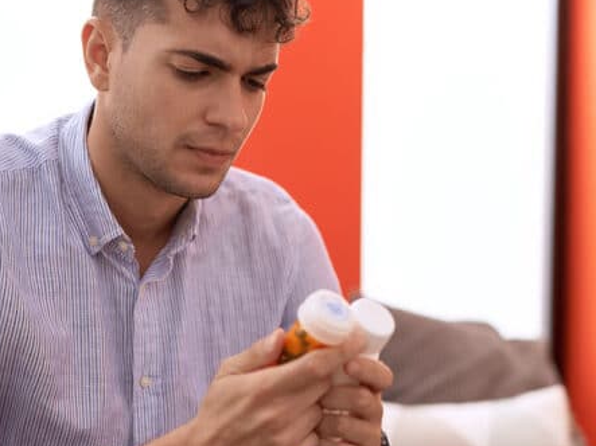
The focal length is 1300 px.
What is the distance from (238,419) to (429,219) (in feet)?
10.5

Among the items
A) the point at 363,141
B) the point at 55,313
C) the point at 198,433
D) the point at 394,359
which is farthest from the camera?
the point at 363,141

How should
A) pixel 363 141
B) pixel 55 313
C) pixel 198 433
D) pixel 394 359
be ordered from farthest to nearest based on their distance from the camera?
1. pixel 363 141
2. pixel 394 359
3. pixel 55 313
4. pixel 198 433

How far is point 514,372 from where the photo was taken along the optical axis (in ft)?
9.60

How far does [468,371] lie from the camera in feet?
9.39

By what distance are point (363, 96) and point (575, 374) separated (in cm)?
136

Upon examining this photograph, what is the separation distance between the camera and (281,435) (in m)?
1.17

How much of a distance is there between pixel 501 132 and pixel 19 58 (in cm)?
192

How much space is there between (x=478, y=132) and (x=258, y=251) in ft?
9.36

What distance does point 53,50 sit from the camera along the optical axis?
10.7 ft

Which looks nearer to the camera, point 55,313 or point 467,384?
point 55,313

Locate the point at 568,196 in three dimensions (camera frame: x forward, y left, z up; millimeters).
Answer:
(4713, -964, 91)

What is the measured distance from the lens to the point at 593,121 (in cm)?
464

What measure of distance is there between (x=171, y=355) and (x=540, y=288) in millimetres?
3235

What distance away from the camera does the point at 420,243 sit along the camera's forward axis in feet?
14.0

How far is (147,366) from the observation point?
61.5 inches

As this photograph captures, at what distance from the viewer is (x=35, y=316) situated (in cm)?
149

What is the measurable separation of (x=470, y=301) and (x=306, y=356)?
11.0 feet

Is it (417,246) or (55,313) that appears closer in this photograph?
(55,313)

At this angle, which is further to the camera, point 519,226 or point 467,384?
point 519,226

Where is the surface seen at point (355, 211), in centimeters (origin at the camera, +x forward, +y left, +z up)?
(369, -16, 3)

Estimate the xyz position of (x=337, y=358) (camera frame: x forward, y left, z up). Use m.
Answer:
(1.12, -0.03, -0.12)

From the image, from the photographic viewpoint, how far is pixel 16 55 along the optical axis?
3.20m
